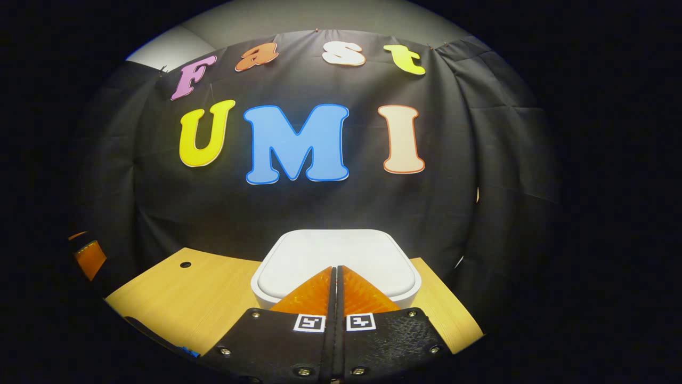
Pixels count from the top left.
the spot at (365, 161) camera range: 54.1 centimeters
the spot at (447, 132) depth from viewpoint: 53.2 centimeters
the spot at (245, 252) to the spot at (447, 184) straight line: 85.4 centimeters
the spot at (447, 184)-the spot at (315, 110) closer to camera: The spot at (315, 110)
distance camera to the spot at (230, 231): 54.5 centimeters
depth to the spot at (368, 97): 50.0 centimeters
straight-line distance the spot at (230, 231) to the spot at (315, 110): 58.6 centimeters
